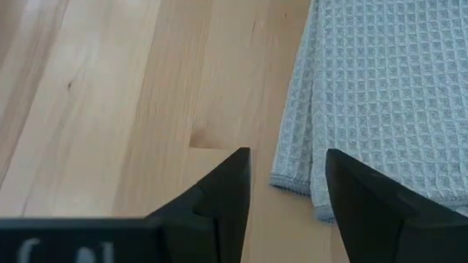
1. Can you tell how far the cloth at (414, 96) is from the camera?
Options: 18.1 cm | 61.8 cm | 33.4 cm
18.1 cm
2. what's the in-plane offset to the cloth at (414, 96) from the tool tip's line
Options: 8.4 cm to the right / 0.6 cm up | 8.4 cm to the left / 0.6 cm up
8.4 cm to the right / 0.6 cm up
